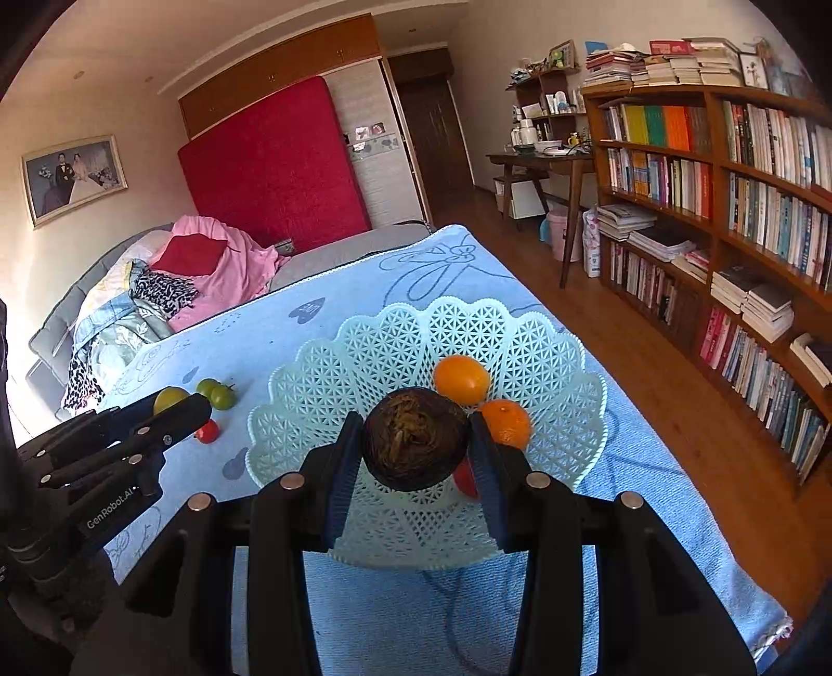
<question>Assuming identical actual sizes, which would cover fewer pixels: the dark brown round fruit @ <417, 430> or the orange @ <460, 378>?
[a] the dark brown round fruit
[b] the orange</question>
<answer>[b]</answer>
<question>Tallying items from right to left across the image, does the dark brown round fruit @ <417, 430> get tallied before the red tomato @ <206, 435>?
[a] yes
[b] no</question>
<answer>[a]</answer>
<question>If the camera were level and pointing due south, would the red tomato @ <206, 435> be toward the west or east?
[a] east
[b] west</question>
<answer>[a]</answer>
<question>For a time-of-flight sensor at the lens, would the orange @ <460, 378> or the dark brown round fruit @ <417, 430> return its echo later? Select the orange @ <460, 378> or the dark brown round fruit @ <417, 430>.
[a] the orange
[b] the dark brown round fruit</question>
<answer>[a]</answer>
